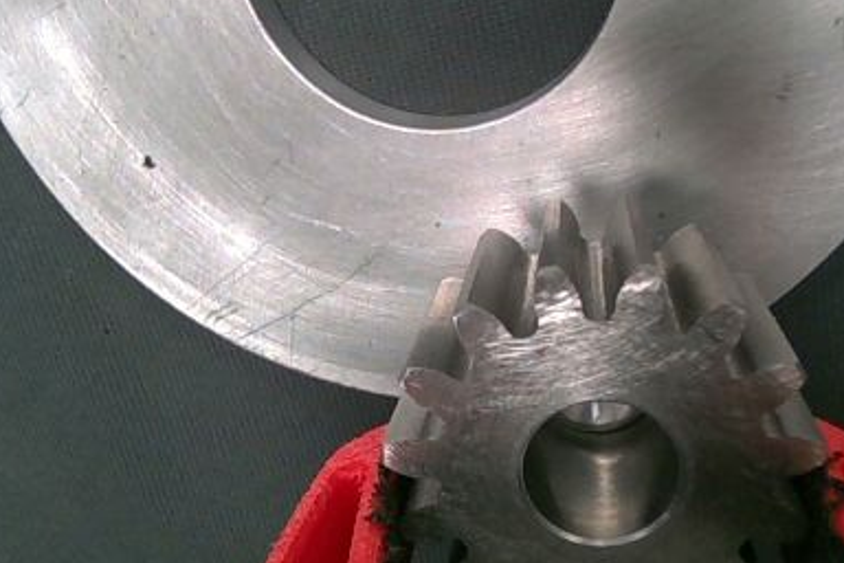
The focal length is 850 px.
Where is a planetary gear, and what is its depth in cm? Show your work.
Location: (601, 438)
Edge pixels: (412, 357), (791, 491)
Size in pixels = sqrt((791 - 412)**2 + (491 - 357)**2) = 402 px
True size ~ 3.7 cm
Distance = focal length * true size / size in pixels = 850 * 3.7 / 402 = 7.8 cm
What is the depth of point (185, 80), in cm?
11.7
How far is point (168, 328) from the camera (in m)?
0.14
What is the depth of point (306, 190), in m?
0.12
